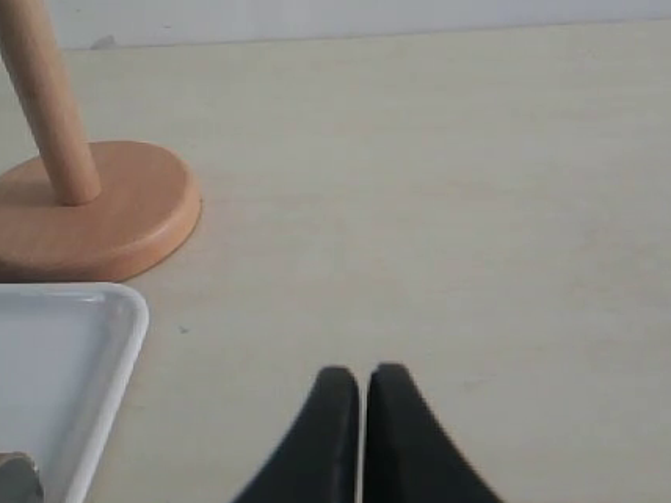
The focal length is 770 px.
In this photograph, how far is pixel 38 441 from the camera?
1.112 ft

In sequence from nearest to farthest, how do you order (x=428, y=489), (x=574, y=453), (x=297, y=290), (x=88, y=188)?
1. (x=428, y=489)
2. (x=574, y=453)
3. (x=297, y=290)
4. (x=88, y=188)

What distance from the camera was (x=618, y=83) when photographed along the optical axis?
55.4 cm

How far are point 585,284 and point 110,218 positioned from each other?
256 millimetres

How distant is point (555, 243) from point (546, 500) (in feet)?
0.526

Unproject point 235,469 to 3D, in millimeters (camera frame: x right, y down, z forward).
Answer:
(-40, 87, 319)

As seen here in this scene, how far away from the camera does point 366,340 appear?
0.369 meters

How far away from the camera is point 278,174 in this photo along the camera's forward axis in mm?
493

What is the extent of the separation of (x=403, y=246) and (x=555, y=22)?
1.069 feet

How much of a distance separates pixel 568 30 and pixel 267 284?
38.2 cm

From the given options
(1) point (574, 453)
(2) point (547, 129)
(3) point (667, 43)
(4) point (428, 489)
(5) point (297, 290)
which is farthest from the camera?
(3) point (667, 43)

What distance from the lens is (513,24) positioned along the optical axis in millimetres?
644

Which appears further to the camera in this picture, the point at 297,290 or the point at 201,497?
the point at 297,290

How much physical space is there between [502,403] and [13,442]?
0.682 feet

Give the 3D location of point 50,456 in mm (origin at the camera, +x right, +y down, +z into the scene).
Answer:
(-117, 84, 331)

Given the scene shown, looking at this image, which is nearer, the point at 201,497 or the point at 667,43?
the point at 201,497

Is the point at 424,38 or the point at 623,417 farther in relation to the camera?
the point at 424,38

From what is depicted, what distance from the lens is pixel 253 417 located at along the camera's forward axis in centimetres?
33.9

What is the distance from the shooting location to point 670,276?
0.387 meters

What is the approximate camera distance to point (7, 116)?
0.585m

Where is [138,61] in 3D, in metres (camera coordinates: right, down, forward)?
(-0.164, -0.159, 0.649)

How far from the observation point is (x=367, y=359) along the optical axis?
14.15 inches

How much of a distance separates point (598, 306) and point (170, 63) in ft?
1.371
